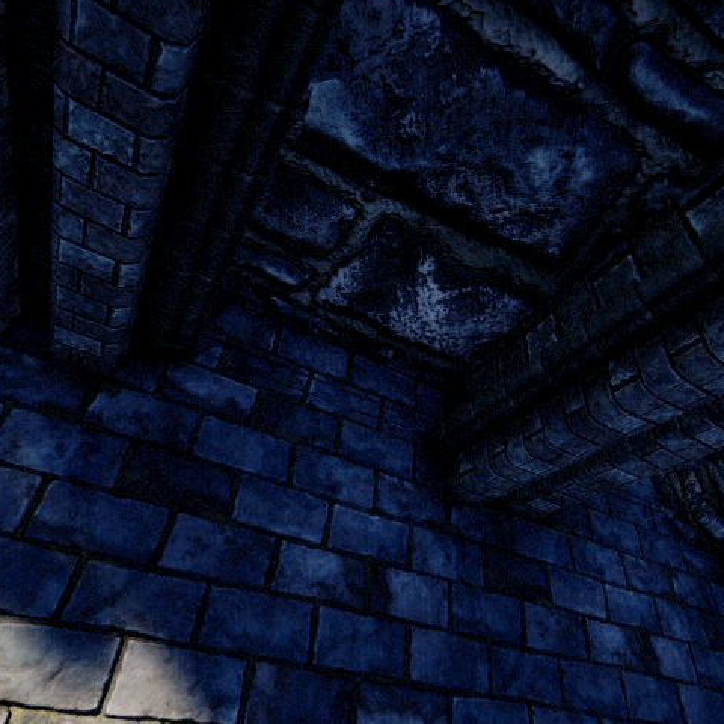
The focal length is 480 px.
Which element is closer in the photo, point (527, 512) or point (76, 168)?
point (76, 168)

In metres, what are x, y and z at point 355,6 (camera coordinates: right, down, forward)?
(-0.02, -0.95, 1.30)

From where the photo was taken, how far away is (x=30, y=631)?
4.19 feet

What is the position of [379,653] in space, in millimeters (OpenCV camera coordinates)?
(63, 1019, 1674)

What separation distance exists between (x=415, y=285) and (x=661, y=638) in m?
2.14

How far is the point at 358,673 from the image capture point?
63.3 inches

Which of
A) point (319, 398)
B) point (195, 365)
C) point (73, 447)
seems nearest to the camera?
point (73, 447)

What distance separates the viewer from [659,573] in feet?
8.55

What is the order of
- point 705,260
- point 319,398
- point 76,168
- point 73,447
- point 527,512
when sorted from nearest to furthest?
point 76,168 < point 705,260 < point 73,447 < point 319,398 < point 527,512

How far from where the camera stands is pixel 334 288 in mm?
2109

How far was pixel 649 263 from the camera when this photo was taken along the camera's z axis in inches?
63.5

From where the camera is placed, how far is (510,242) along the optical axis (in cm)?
183

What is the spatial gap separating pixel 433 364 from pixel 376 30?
4.85 ft

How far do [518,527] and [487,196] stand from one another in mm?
1522

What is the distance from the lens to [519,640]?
1970mm

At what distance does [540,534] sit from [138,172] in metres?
2.25

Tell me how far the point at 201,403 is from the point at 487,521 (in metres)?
1.38

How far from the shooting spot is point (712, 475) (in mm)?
2892

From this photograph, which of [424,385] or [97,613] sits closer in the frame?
[97,613]

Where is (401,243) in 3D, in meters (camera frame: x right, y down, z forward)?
(0.16, -0.46, 1.88)

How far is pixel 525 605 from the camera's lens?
6.80 ft

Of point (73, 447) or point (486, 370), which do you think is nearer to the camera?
point (73, 447)

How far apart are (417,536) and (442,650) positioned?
417 millimetres
